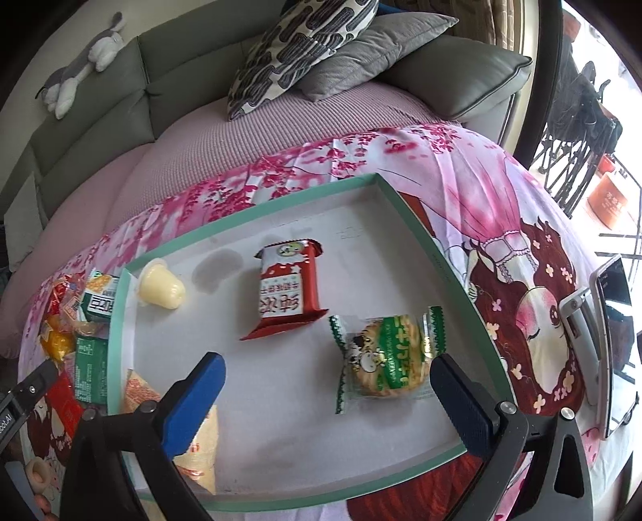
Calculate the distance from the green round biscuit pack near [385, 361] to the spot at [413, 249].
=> 9.9 centimetres
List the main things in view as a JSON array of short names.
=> ["tray", "red snack pack", "green and clear snack pack", "small pale yellow cup", "orange and cream snack pack", "pile of packaged snacks", "cloth with cartoon print", "sofa", "cushions", "plush toy", "black gripper jaws"]
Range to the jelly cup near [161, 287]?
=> 18.2 centimetres
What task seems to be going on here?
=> Two grippers seem to be moving packaged snacks between a pile and a tray.
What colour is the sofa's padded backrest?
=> The sofa's padded backrest is greyish green.
